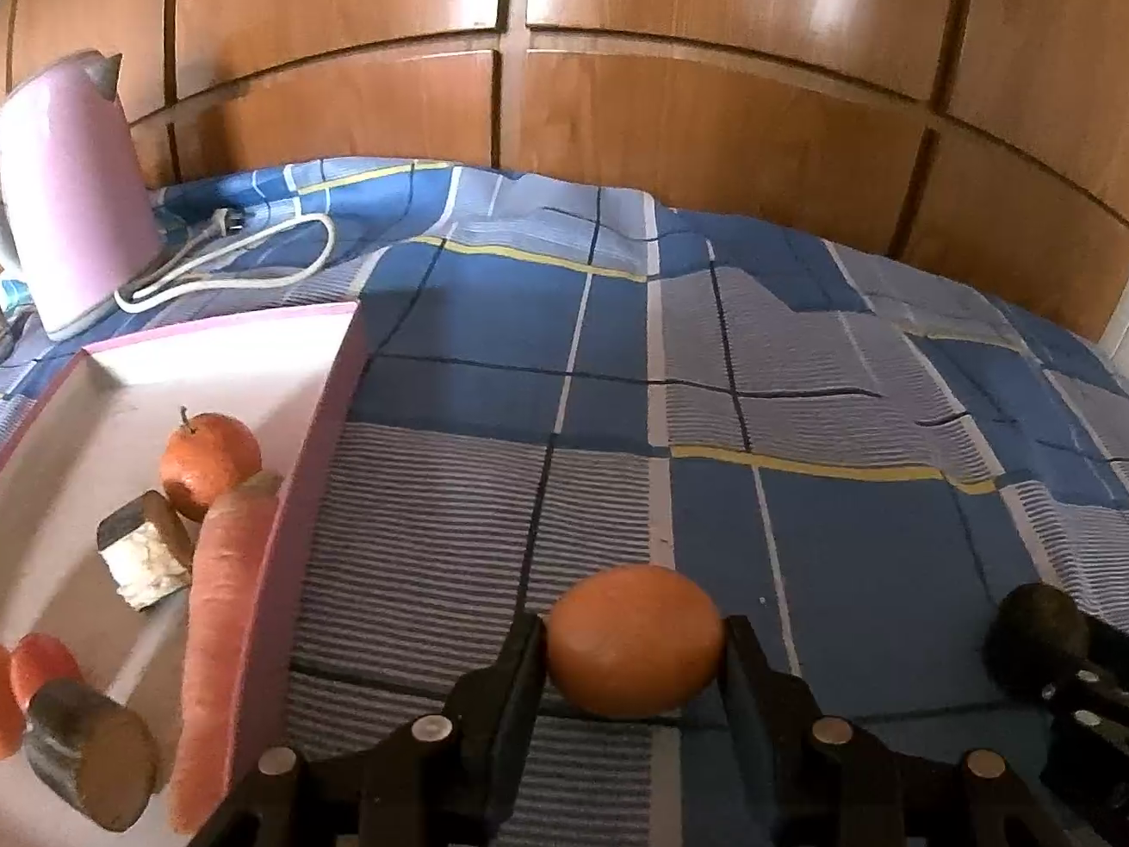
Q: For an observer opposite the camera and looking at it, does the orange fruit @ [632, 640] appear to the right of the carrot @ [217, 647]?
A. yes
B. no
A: B
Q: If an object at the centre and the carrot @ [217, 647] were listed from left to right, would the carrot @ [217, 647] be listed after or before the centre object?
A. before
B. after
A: A
